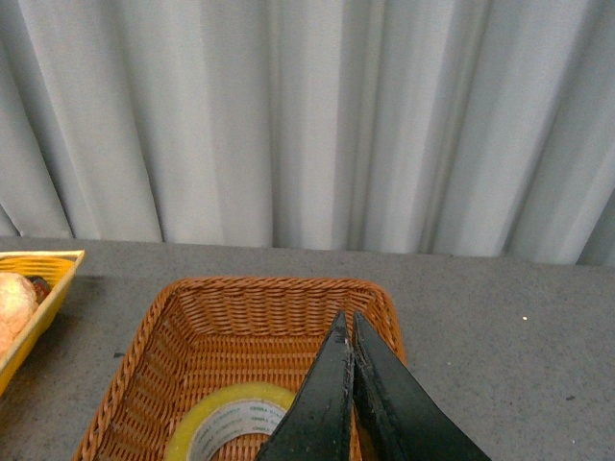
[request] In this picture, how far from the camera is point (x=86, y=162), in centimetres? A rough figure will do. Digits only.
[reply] 50
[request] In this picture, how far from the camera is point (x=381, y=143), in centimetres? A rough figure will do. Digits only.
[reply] 53
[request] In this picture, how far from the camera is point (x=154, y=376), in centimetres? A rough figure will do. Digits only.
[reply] 34
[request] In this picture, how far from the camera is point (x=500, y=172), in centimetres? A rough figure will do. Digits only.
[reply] 51
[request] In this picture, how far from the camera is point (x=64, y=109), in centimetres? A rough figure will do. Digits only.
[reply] 46
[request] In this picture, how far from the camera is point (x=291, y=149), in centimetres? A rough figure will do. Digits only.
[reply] 52
